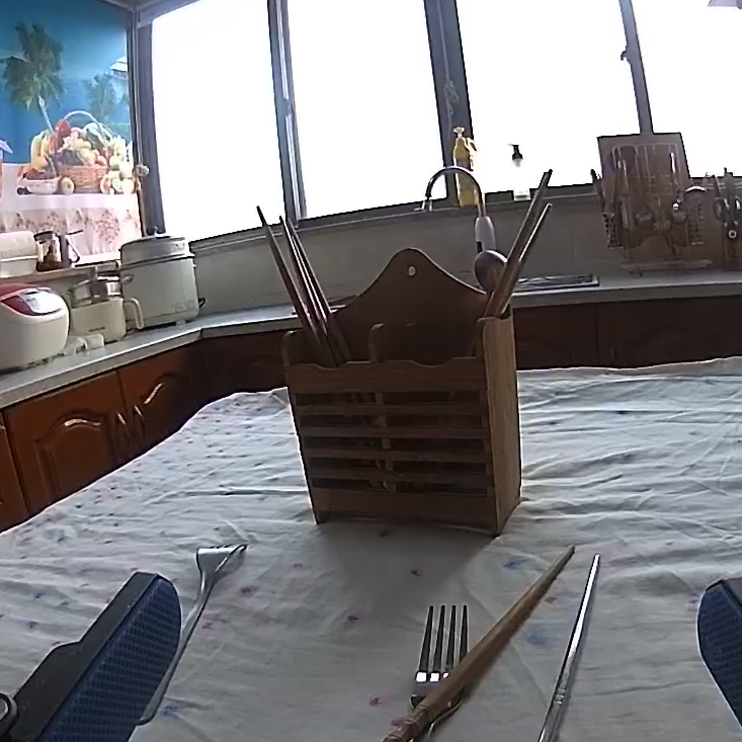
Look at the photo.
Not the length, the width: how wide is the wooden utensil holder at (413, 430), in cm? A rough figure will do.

16 centimetres

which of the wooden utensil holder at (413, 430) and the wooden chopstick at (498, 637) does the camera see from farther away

the wooden utensil holder

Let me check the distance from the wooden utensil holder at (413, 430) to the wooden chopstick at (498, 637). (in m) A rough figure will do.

0.16 metres

